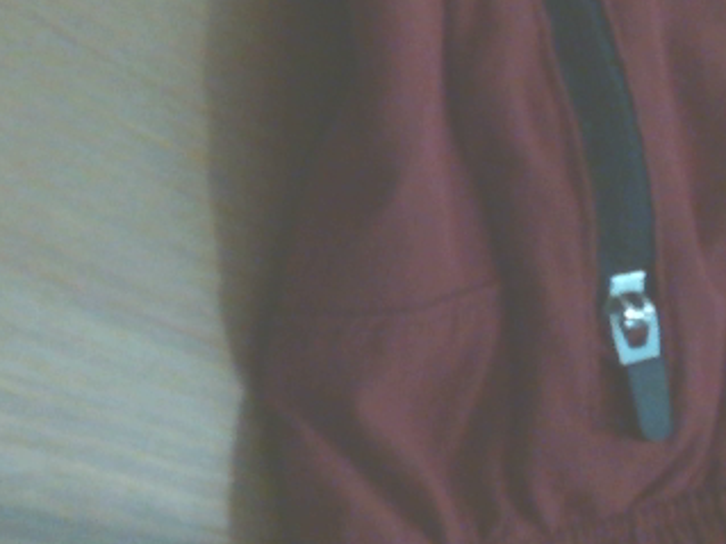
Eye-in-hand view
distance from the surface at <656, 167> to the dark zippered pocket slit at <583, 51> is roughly 1.9 centimeters
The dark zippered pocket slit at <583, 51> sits 17.3 centimeters from the camera.
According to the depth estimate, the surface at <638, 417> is 17.6 centimeters from the camera.
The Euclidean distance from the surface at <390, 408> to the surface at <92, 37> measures 5.4 centimeters.
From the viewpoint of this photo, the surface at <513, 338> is 16.8 centimeters away.
